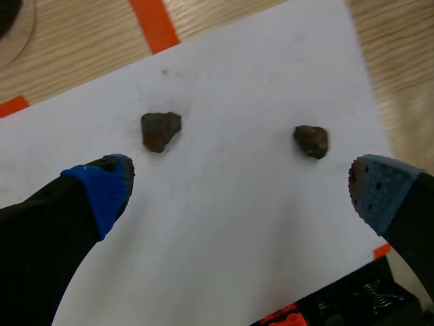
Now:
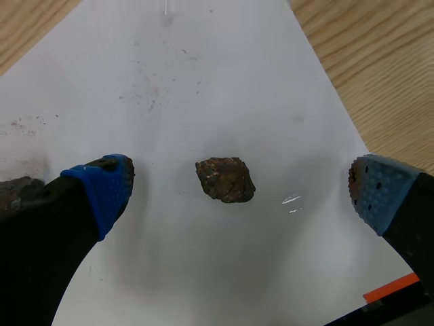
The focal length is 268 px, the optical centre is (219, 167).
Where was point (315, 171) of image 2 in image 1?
[355, 148]
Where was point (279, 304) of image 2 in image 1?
[316, 251]
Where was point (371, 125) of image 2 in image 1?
[387, 125]
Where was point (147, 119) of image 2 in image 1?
[267, 93]
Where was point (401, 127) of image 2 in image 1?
[402, 130]
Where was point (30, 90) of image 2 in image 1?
[198, 55]
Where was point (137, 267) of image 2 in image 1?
[223, 204]
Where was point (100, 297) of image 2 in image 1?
[183, 231]
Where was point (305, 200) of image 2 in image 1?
[347, 167]
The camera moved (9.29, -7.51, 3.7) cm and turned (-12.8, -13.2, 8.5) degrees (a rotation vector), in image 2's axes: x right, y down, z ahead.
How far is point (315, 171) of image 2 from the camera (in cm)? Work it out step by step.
Match in image 1: (355, 148)
Lens distortion: small
With the camera's turn undone = (355, 148) rotated by (12.8, 13.2, -8.5) degrees = (445, 47)
Disparity in x = 445 - 315 = 130 px
Pixels from centre = 445 - 219 = 226 px
Depth = (focal length × move right - pixels from centre × move ahead) / disparity = (268 × 9.29 - 226 × 3.7) / 130 = (2489.72 - 836.2) / 130 = 1653.52 / 130 = 12.7 cm
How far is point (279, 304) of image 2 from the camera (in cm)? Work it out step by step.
Match in image 1: (316, 251)
Lens distortion: small
With the camera's turn undone = (316, 251) rotated by (12.8, 13.2, -8.5) degrees = (396, 174)
Disparity in y = 174 - 304 = -130 px
Pixels from centre = 174 - 167 = 7 px
Depth = (focal length × move down - pixels from centre × move ahead) / disparity = (268 × (-7.51) - 7 × 3.7) / (-130) = (-2012.68 - 25.9) / (-130) = -2038.58 / (-130) = 15.7 cm
